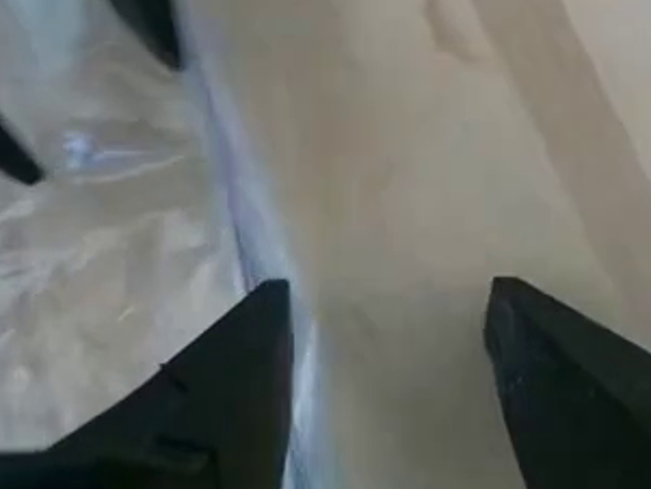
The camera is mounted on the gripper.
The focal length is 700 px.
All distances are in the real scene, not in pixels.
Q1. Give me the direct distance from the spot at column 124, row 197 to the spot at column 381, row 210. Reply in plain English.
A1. Around 4.8 cm.

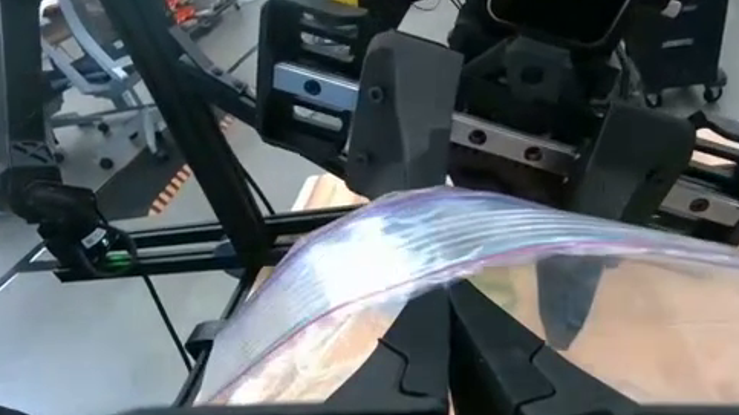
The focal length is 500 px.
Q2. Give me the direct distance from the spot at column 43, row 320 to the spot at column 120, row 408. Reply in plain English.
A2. Around 66.6 cm.

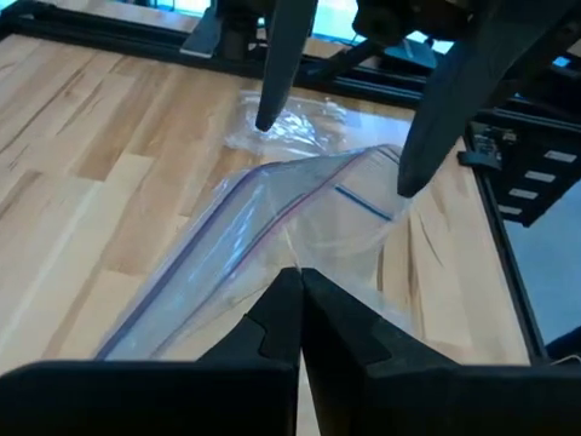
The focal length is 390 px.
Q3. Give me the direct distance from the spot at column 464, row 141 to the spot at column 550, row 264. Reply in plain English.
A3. Around 119.7 cm.

